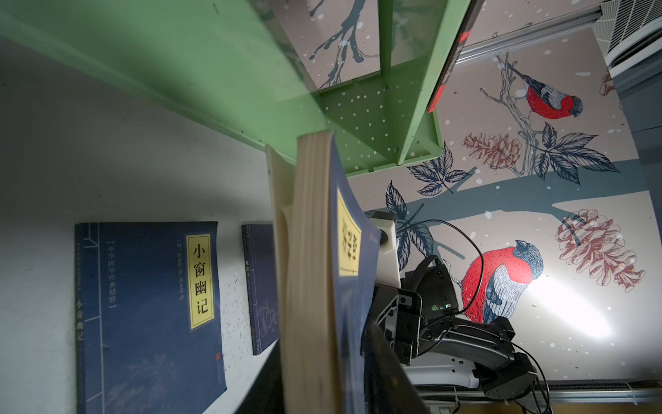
**Question:** Determine the 3D coordinates of the navy book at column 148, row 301 in the camera frame, defined as x right, y up, z forward, and express them in m.
**Answer:** (-0.161, -0.082, 0.206)

**Question:** Where in 3D space is the yellow label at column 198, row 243, relative to the camera? Use the camera axes x right, y up, z forward and give the answer in m.
**Answer:** (-0.150, -0.045, 0.265)

